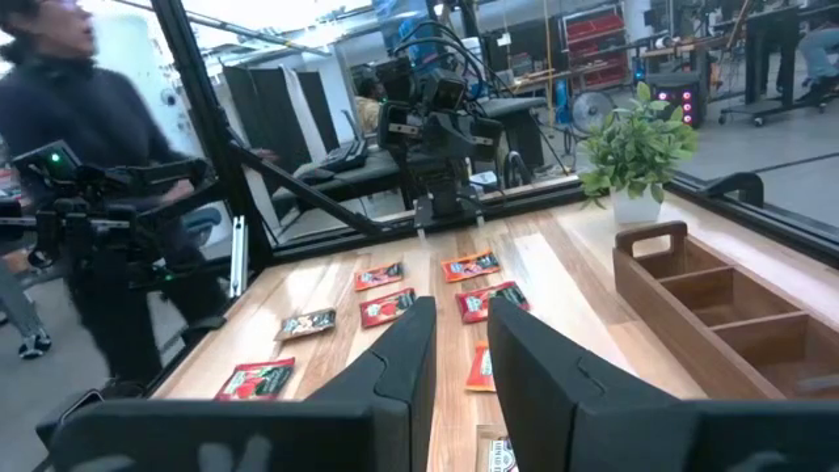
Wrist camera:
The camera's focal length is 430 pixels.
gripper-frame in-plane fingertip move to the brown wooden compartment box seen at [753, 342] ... 221 millimetres right, 116 millimetres down
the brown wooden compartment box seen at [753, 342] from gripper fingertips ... 294 millimetres
